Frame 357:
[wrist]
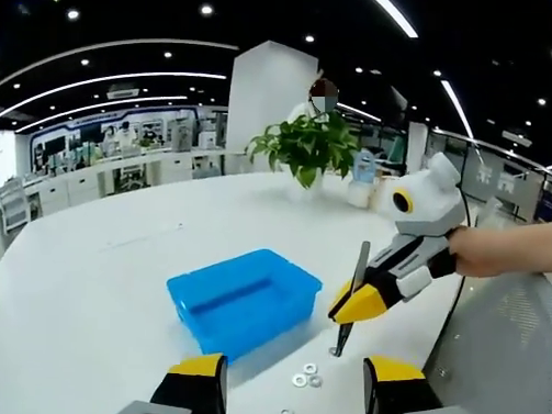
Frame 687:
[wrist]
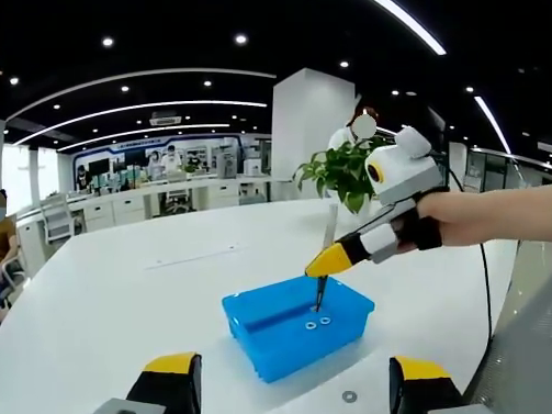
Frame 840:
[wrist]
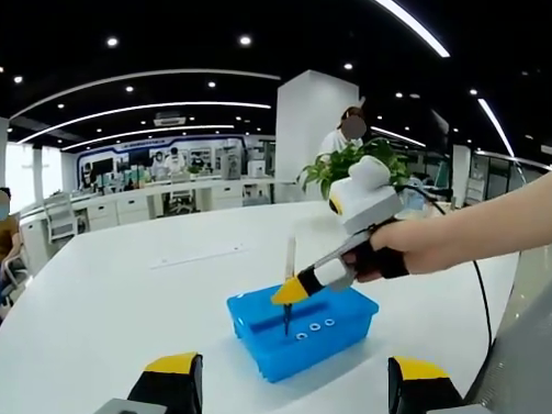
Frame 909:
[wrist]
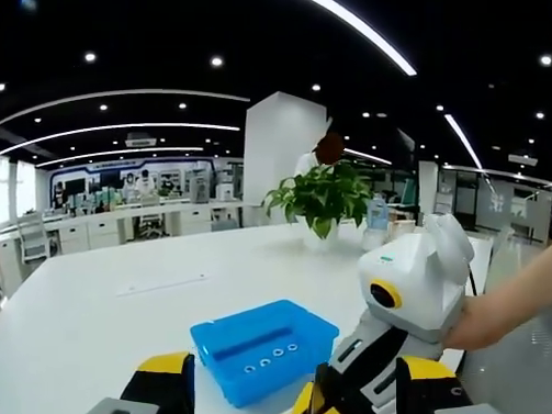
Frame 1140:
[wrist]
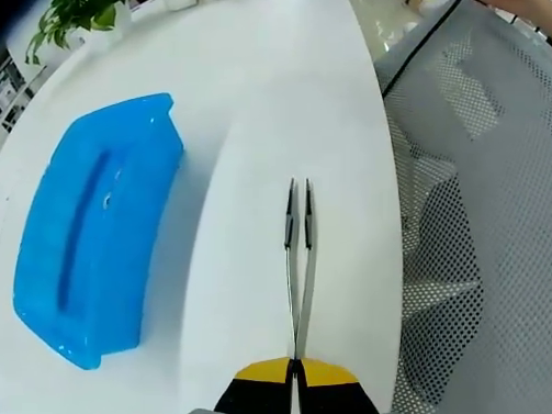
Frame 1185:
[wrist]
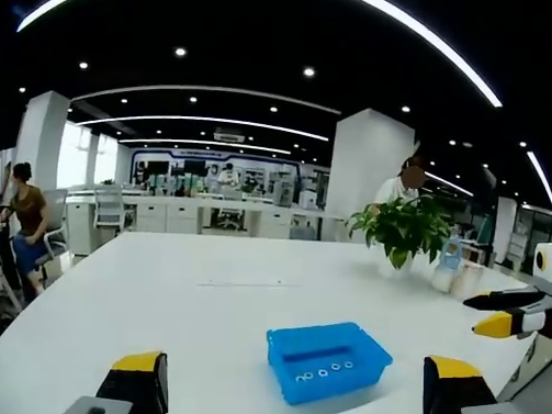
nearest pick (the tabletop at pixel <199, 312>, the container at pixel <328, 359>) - The container.
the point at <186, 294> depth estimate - 504mm.
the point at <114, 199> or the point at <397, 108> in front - The point at <114, 199>.
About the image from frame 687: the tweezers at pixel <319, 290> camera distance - 245mm.
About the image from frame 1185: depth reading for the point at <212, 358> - 301mm.
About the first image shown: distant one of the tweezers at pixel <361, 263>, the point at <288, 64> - The point at <288, 64>.
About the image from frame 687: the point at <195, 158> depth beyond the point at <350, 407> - 5031mm.
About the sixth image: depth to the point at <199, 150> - 5501mm.
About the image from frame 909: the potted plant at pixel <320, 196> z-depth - 732mm.
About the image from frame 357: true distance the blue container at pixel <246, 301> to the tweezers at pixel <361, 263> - 179mm.
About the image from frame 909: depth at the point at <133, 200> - 4661mm.
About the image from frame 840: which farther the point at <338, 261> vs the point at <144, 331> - The point at <144, 331>.
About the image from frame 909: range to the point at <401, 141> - 1913mm.
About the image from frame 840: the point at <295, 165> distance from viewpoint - 3284mm.
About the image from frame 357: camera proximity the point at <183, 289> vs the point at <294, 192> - The point at <183, 289>.
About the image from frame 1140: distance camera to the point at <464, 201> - 138mm.
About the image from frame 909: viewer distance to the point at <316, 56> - 2414mm.
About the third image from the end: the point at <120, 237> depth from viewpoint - 2261mm.
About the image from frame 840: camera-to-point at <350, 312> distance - 295mm.
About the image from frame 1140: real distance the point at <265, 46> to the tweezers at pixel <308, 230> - 254mm.
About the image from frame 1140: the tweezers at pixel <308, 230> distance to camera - 140mm.
